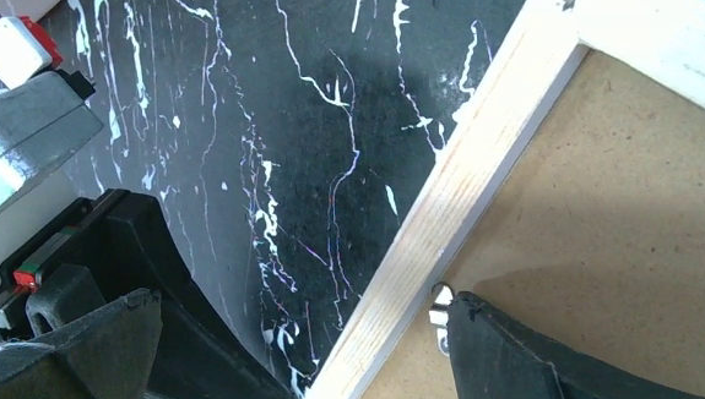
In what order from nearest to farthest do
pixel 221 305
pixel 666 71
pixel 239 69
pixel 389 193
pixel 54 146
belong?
pixel 666 71 → pixel 54 146 → pixel 389 193 → pixel 239 69 → pixel 221 305

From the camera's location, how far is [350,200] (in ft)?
0.631

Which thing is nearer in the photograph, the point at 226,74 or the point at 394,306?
the point at 394,306

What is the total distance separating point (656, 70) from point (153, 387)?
0.611ft

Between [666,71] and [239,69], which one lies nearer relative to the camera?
[666,71]

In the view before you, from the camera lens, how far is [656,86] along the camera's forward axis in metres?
0.113

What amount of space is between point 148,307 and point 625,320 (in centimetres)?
11.7

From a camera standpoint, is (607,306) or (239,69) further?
(239,69)

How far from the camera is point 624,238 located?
4.79 inches

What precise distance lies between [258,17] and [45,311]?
0.131 m

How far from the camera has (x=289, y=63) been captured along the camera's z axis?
0.202 meters

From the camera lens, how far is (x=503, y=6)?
0.463 feet

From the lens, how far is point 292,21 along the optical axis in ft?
0.646

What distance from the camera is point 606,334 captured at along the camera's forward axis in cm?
12.8

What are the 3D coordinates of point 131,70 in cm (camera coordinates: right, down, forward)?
(-12.3, -7.2, 29.4)

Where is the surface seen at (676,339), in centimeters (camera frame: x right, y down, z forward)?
(7.1, 3.1, 11.7)

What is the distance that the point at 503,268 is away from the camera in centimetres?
14.4

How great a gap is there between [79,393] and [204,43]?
180mm

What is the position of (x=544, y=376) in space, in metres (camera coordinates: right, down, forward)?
(0.031, 0.028, 0.085)

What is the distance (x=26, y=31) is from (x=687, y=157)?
19.2 centimetres

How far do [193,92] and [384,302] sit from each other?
5.81 inches

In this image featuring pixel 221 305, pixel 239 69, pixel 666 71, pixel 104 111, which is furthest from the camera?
pixel 104 111

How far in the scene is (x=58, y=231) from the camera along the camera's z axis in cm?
19.1
